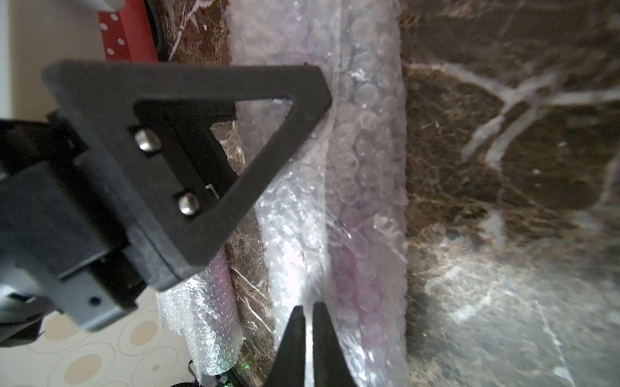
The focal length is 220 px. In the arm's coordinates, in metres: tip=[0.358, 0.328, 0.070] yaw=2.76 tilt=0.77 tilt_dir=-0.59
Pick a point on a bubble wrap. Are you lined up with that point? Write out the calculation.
Bubble wrap: pixel (330, 210)
Going straight down, the gripper lands at: (374, 257)
Offset right in the picture ≈ 0.003 m
Offset up in the picture ≈ 0.044 m
Picture right, in the arm's axes = (cos(yaw), sin(yaw)) = (cos(2.76), sin(2.76)) = (-0.928, 0.372)
Picture up, in the arm's axes = (-sin(yaw), cos(yaw)) = (-0.372, -0.928)
Move = offset right × picture right + offset up × picture up = 0.003 × (-0.928, 0.372) + 0.044 × (-0.372, -0.928) = (-0.019, -0.040) m
Target = tip + move = (0.358, 0.328) + (-0.019, -0.040) = (0.339, 0.288) m
Distance to move = √((-0.019)² + (-0.040)²) = 0.044 m
Lined up (within 0.02 m)? 0.044 ≥ 0.02, so no
